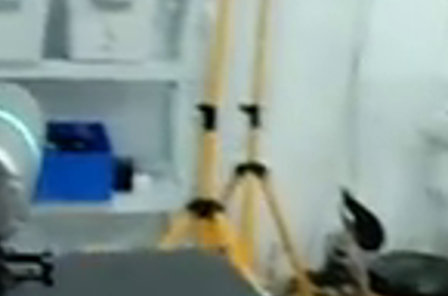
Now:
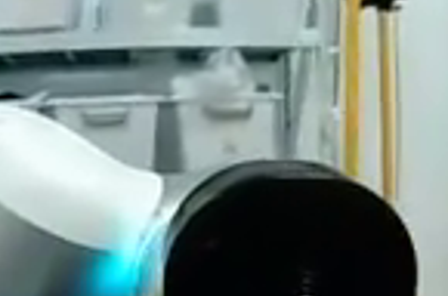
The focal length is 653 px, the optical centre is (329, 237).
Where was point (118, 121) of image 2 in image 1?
[13, 5]
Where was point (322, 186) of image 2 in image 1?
out of view
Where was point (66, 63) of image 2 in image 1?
out of view
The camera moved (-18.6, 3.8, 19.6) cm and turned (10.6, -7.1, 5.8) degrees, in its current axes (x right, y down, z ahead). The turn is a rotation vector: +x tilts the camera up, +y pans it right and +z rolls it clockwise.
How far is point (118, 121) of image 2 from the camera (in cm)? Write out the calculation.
Same point in image 1: (13, 5)
Lens distortion: too large to triangulate
Depth ≈ 156.5 cm
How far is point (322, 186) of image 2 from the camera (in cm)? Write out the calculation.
Same point in image 1: out of view, so can't triangulate
Depth ≈ 16.0 cm
